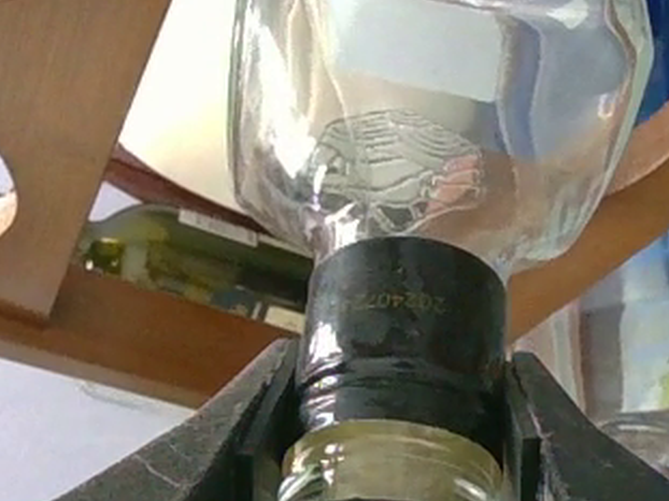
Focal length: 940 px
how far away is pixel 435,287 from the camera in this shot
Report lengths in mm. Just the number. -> 123
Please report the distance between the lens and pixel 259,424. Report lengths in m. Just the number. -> 0.112
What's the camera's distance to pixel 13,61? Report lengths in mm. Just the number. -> 182
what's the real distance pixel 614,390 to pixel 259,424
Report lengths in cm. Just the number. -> 16.9
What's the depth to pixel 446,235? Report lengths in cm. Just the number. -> 13.3
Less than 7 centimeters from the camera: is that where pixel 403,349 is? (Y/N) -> N.
